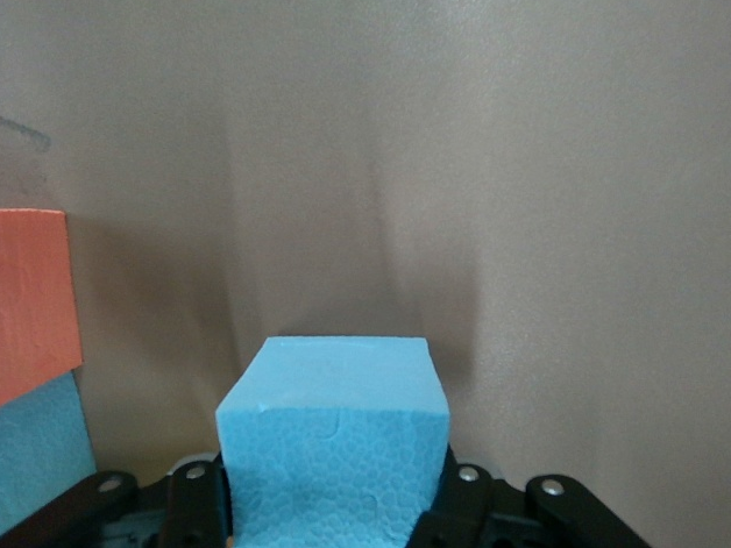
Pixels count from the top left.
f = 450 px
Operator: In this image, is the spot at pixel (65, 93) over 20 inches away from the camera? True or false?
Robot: false
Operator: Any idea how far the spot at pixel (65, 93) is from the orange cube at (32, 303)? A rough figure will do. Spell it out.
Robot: three inches
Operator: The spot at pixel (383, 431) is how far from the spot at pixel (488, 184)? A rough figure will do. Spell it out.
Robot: four inches
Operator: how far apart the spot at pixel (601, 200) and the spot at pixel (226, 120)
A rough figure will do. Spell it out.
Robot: five inches
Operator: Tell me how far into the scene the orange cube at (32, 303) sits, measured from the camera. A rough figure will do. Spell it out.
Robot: six inches
